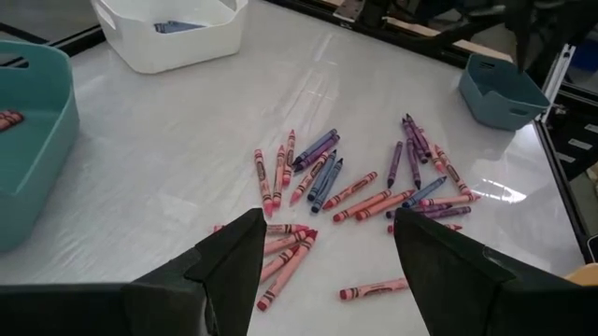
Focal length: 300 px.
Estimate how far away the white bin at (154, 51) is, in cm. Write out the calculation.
Real size ~ 20.2 cm
Edges: (106, 36), (240, 36)
Apparent size = 240 - 106 = 134 px
Depth = focal length * real size / apparent size = 300 * 20.2 / 134 = 45.2 cm
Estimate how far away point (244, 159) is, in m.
0.374
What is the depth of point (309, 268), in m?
0.294
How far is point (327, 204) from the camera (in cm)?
34.6
